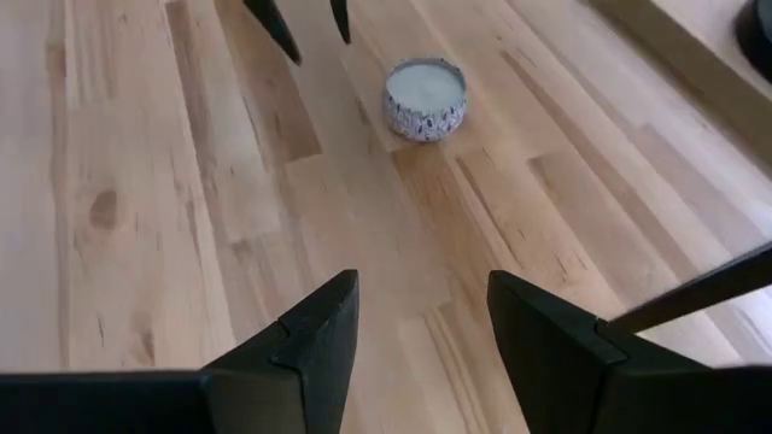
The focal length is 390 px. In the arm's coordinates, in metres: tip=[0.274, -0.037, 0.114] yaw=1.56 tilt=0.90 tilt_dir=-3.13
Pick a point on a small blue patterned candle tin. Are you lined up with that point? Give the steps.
Small blue patterned candle tin: at (425, 89)
Where the gripper would land if lowered straight down: (419, 367)
Error right in the image: about 0.009 m
Error up in the image: about 0.184 m
Image right, in the arm's axes = (cos(yaw), sin(yaw)) = (cos(1.56), sin(1.56)) = (0.011, 1.000)
Image up, in the arm's axes = (-sin(yaw), cos(yaw)) = (-1.000, 0.011)
Move = error right * image right + error up * image up = 0.009 * (0.011, 1.000) + 0.184 * (-1.000, 0.011) = (-0.184, 0.011) m
New position = tip + move = (0.274, -0.037) + (-0.184, 0.011) = (0.090, -0.026) m
Distance to move = sqrt((-0.184)^2 + 0.011^2) = 0.184 m
Lined up (within 0.02 m)? 0.184 >= 0.02, so no
